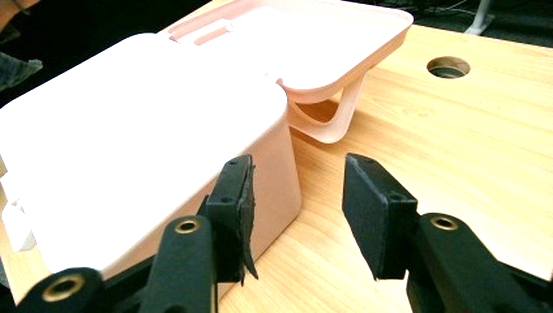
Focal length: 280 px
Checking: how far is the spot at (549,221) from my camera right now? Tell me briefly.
About 22 cm.
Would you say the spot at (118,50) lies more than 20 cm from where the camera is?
yep
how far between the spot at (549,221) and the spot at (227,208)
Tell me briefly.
Somewhere around 28 cm.
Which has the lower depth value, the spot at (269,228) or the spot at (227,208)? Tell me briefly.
the spot at (227,208)
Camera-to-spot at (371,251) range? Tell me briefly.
Approximately 8 cm.
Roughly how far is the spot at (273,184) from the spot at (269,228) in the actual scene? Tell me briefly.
~5 cm
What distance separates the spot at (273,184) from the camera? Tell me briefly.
I'd estimate 21 cm.
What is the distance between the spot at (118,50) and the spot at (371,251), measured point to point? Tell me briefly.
That's roughly 31 cm.
